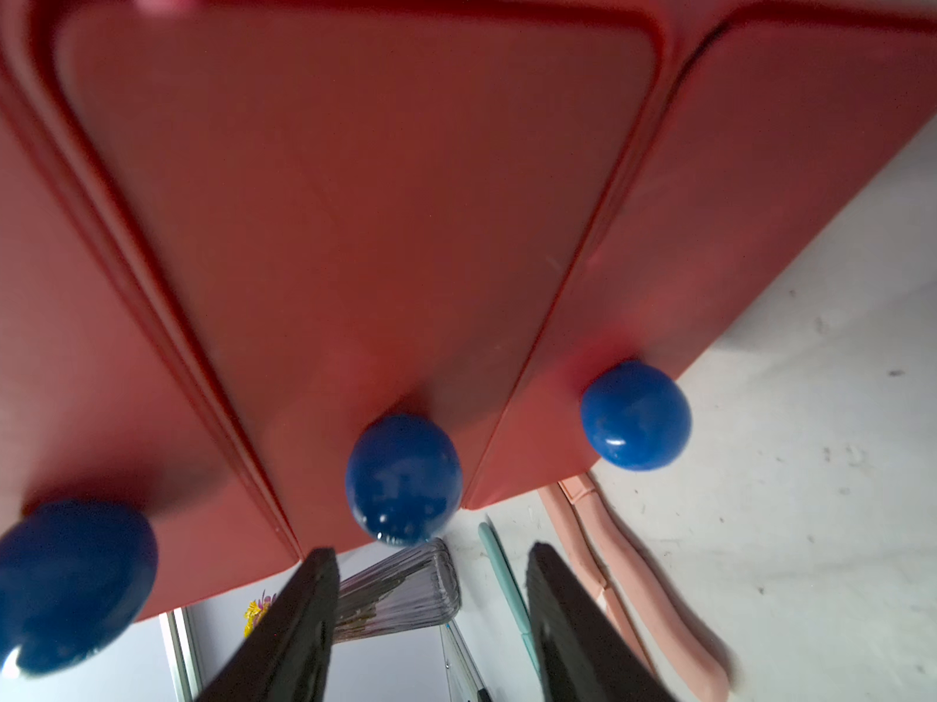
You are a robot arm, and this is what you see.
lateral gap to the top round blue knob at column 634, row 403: 5.9 cm to the right
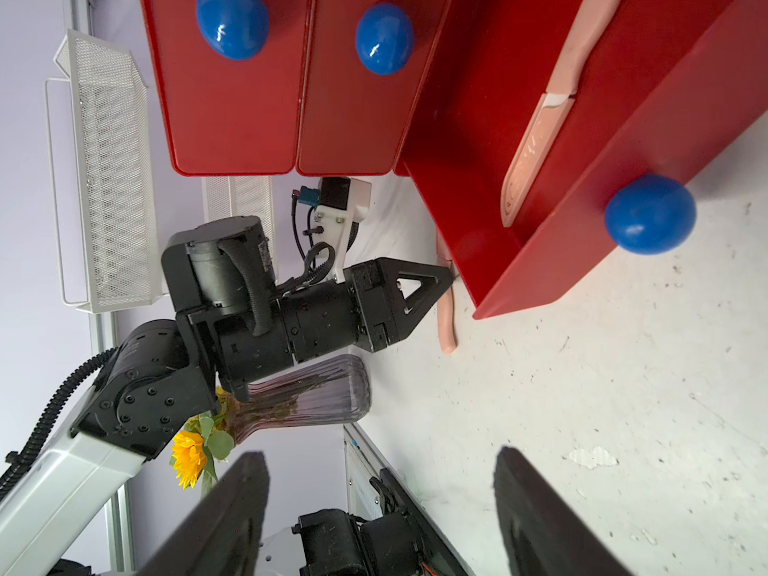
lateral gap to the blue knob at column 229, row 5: 6.3 cm to the left
